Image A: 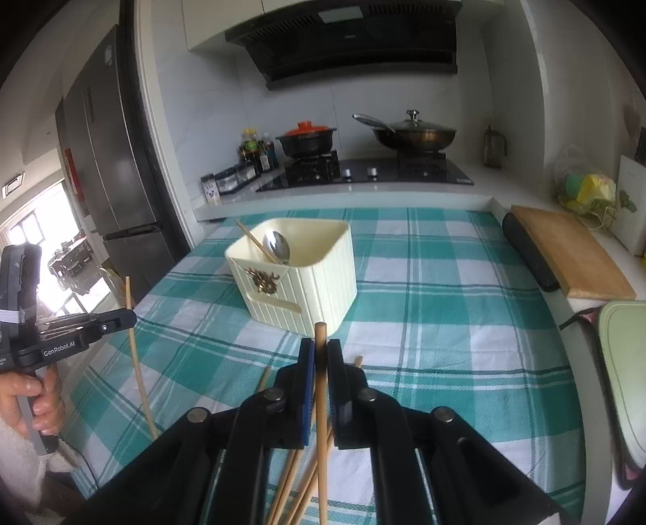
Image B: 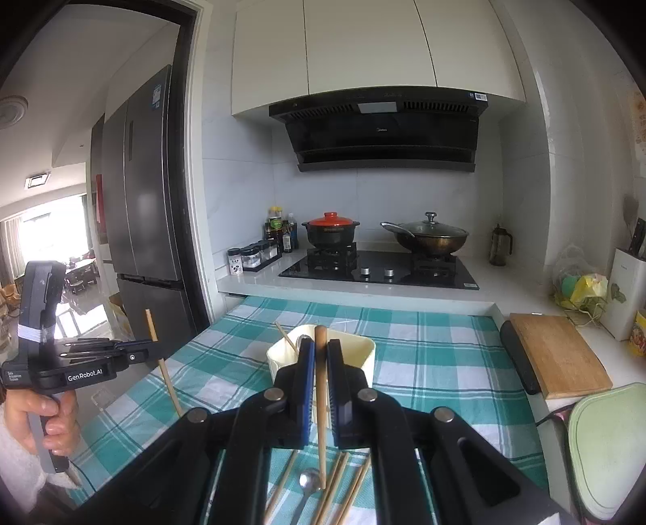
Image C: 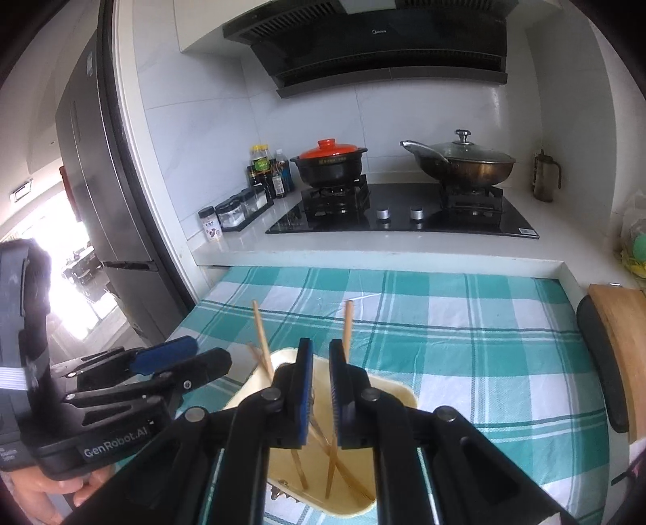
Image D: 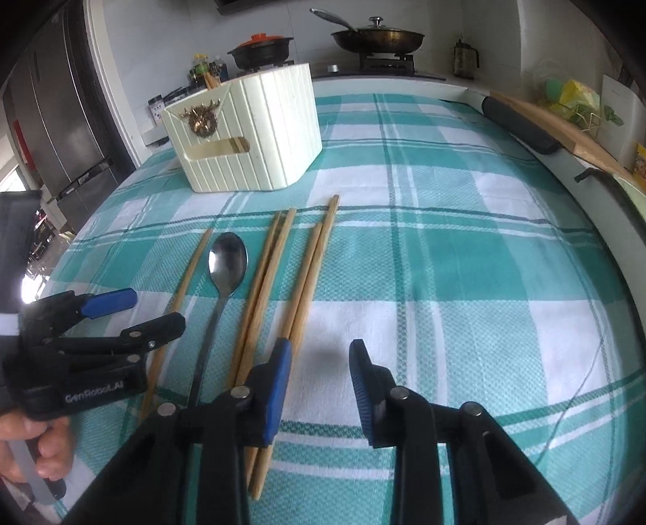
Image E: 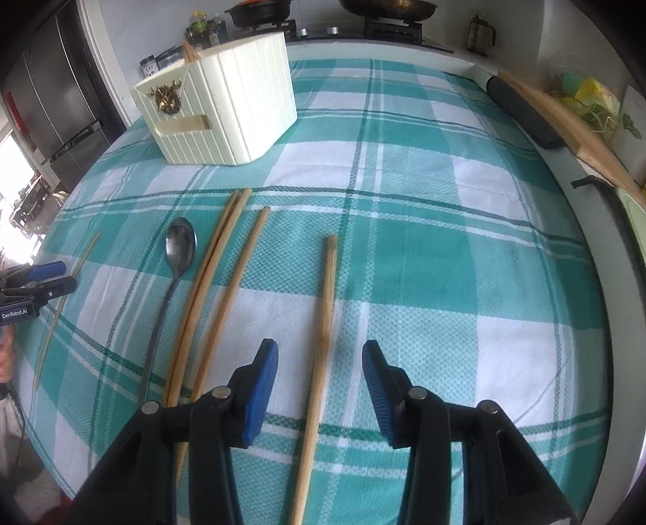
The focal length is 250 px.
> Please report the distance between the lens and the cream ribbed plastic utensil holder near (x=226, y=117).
0.179 m
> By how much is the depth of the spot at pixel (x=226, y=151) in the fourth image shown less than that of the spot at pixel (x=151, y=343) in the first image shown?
0.167 m
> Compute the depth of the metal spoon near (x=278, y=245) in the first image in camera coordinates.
0.423 m
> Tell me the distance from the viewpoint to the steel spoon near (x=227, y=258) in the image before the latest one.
0.171 m
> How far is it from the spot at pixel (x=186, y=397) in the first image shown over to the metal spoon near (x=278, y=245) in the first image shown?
0.291 m
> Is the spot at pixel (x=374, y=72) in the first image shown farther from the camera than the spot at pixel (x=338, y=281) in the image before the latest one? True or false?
true
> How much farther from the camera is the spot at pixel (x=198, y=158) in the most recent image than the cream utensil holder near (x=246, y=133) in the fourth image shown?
0.035 m
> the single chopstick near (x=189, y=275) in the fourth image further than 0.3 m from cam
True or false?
false
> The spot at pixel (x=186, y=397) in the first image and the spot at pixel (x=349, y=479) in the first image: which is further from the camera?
the spot at pixel (x=186, y=397) in the first image
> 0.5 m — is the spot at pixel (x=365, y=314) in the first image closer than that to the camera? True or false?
true
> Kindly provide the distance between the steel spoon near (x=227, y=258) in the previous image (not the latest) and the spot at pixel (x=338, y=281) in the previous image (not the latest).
0.081 m
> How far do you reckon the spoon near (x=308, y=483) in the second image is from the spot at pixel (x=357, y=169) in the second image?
1.279 m
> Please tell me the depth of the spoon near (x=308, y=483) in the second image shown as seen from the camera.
0.265 m
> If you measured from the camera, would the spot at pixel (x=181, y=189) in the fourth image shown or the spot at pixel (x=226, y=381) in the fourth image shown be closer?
the spot at pixel (x=226, y=381) in the fourth image shown
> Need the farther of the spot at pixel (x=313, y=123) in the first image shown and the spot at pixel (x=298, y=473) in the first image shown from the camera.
the spot at pixel (x=313, y=123) in the first image shown
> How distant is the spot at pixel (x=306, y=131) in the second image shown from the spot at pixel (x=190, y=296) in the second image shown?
0.911 m
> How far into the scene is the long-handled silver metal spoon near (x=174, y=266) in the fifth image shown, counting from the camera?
0.174 m
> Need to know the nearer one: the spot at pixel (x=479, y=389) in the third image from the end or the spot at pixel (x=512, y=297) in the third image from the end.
the spot at pixel (x=479, y=389) in the third image from the end
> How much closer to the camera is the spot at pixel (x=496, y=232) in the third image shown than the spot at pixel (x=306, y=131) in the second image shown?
0.535 m
